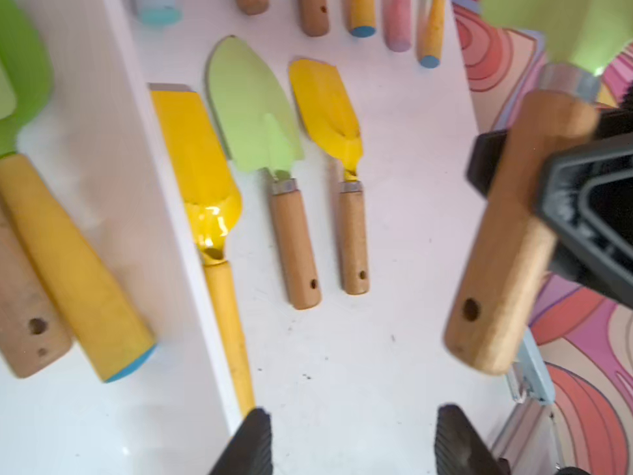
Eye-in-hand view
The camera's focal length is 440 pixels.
How far away is the yellow-bladed shovel at (327,111) from the hand's fingertips in metres? Tell me briefly.
Answer:
Measured from the fingertips, the yellow-bladed shovel at (327,111) is 0.281 m away.
